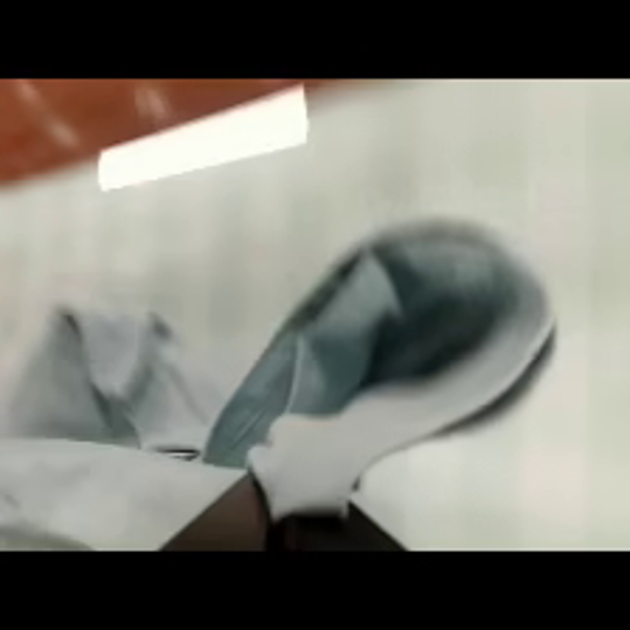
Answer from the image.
From the surface at x=167, y=170 to the surface at x=147, y=142 it is 0.048 m.
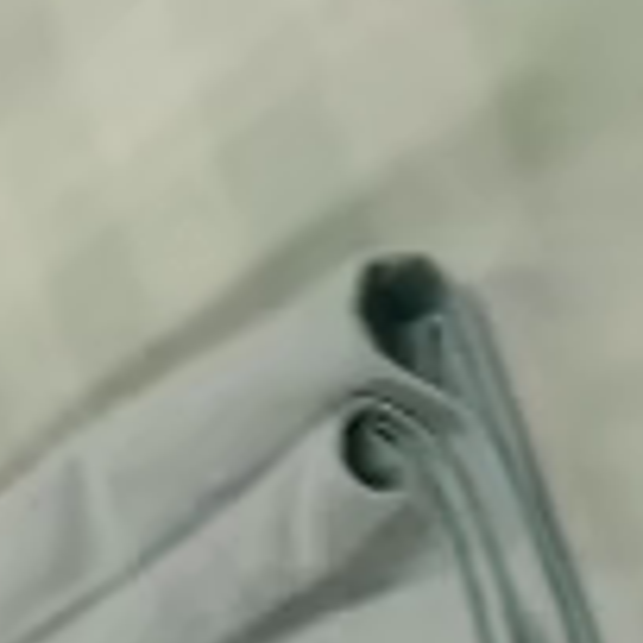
From the surface at x=318, y=513 to the surface at x=501, y=116 it is 0.100 m.
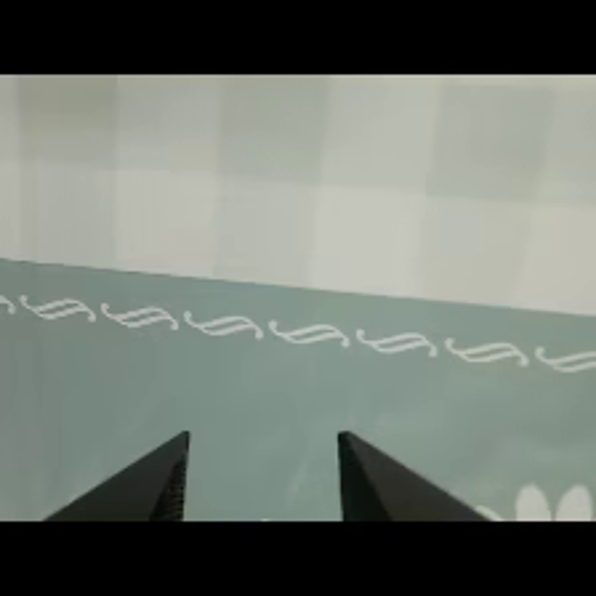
From the surface at x=360, y=450 to the surface at x=107, y=421 it is 0.139 m.
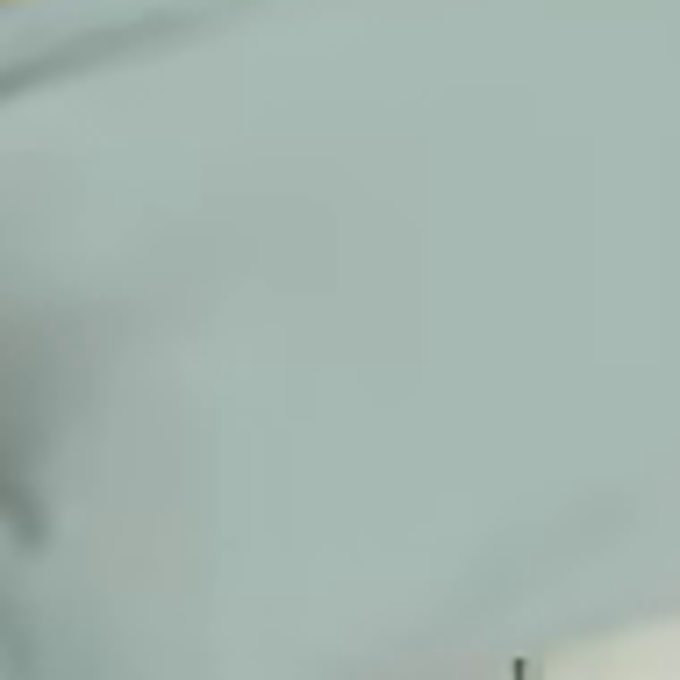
From the surface at x=282, y=332 to the surface at x=361, y=511 it is 0.046 m.
